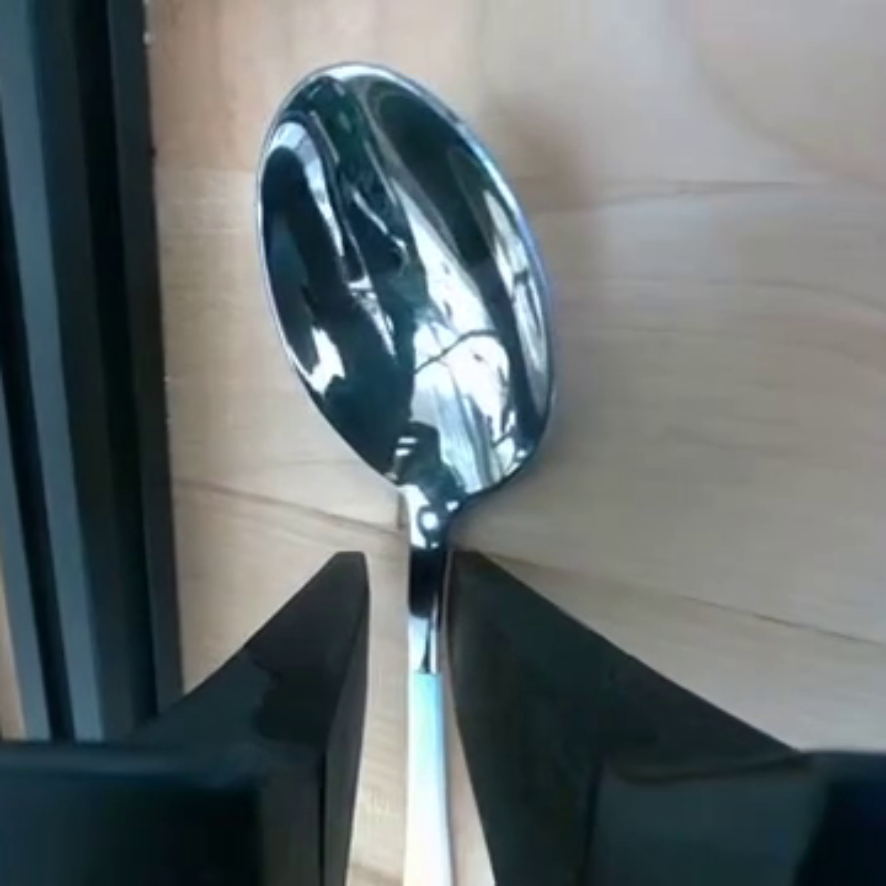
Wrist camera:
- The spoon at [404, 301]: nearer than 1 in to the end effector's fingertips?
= no
